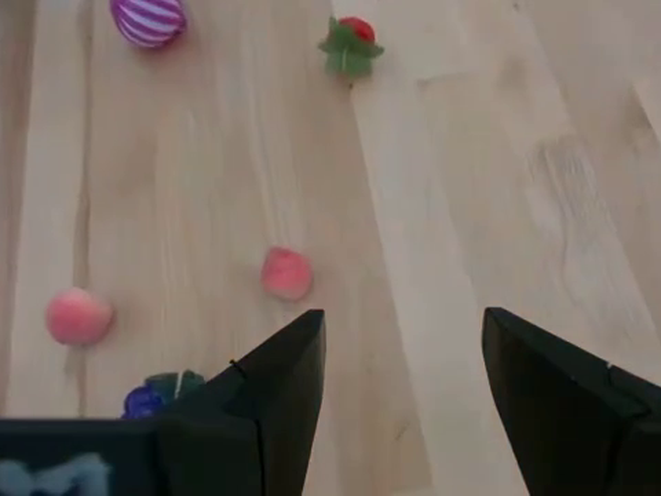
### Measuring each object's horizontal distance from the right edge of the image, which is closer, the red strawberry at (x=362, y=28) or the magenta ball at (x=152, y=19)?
the red strawberry

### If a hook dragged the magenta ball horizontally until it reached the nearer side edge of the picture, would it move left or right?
left

